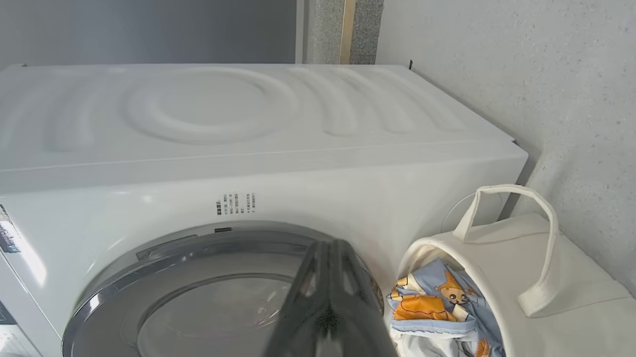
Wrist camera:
Q: Say the depth of pixel (519, 128). A rough figure will do.
A: Approximately 0.38 meters
Q: Pixel (625, 252) — depth? A rough figure will do.
A: Approximately 0.28 meters
Q: Who's closer to the camera, pixel (46, 10) or pixel (566, 49)?
A: Pixel (566, 49)
Q: What's the depth of pixel (503, 13) in this frame? A rough figure will do.
A: Approximately 0.40 meters
